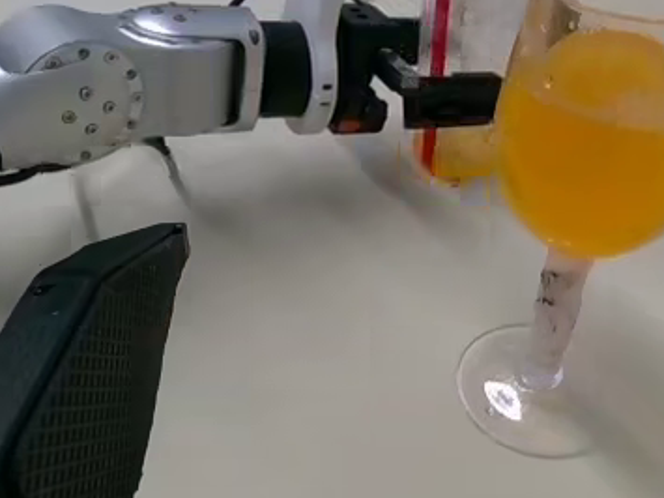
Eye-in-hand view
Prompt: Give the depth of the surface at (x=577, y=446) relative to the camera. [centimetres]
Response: About 26.4 centimetres

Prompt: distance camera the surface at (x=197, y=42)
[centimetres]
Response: About 29.8 centimetres

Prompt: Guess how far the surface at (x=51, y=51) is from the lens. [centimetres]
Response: About 26.6 centimetres

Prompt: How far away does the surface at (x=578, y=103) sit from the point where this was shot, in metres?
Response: About 0.184 metres

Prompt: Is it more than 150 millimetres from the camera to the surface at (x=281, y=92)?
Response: Yes

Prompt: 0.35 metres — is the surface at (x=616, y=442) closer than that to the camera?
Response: Yes

